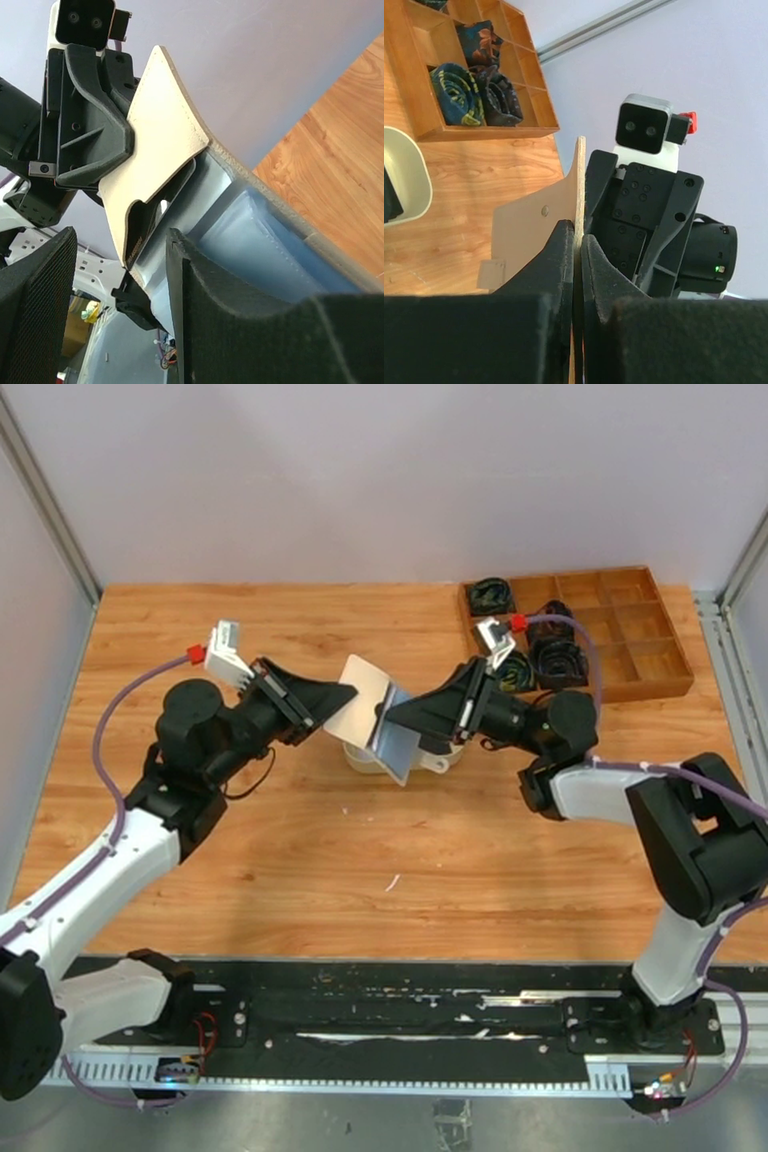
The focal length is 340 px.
The distance of the cream leather at (158, 136) from the spot at pixel (202, 124) is about 2.6 cm.
The depth of the spot at pixel (307, 28) exceeds that of the spot at pixel (82, 122) by 40.9 cm.
The estimated distance from the spot at pixel (348, 25) to the spot at pixel (82, 122) is 57.6 cm.
In this image, the depth of the cream leather at (158, 136) is roughly 14.4 cm.
Of the spot at pixel (347, 204) and the spot at pixel (202, 124), the one sitting further away is the spot at pixel (347, 204).
As the crow flies, the spot at pixel (334, 67) to the spot at pixel (281, 142) is 15.7 cm.
The depth of the spot at pixel (348, 25) is 63.0 cm.
